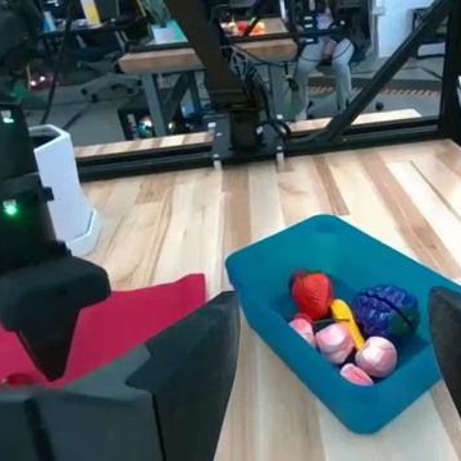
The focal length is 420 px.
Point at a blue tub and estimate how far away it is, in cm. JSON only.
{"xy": [322, 245], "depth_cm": 43.9}
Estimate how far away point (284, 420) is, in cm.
31.3
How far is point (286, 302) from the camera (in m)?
0.42
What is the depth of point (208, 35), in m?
0.54
